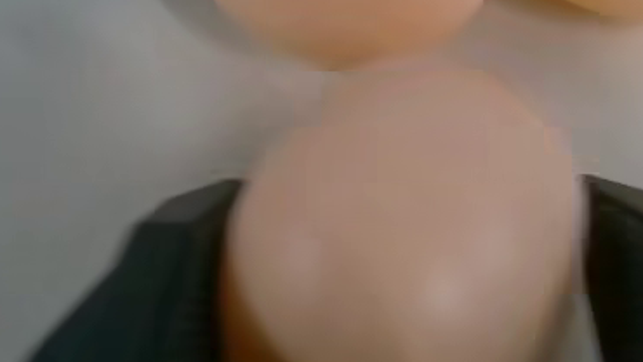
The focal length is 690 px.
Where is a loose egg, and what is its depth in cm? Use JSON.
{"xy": [404, 249], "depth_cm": 7.1}
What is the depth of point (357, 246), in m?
0.071
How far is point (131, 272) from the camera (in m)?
0.070
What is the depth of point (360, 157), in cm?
7.7
